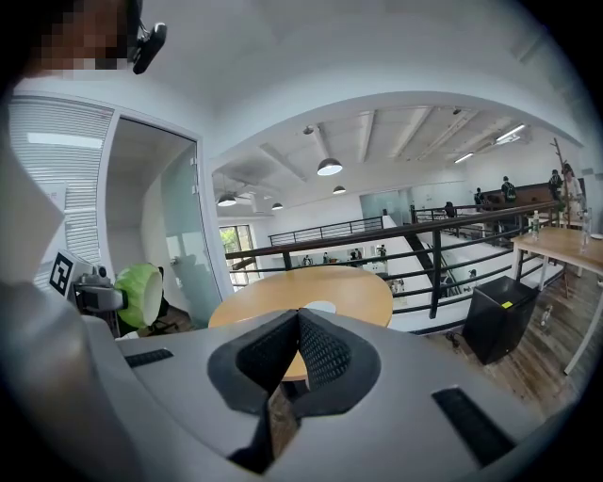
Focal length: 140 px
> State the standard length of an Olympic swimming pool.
An Olympic swimming pool is 50 metres long.
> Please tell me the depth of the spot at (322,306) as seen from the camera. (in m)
0.60 m
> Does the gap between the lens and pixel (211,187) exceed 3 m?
nope
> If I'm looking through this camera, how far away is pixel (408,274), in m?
1.02 m
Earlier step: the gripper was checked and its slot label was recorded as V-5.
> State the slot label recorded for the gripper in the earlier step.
V-5
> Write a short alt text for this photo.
A fisheye view from a gripper shows a round wooden table beside a railing on an upper floor of a bright indoor space.
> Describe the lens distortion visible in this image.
Strong fisheye curve with dark corners
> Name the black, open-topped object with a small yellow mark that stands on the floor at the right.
A black bin
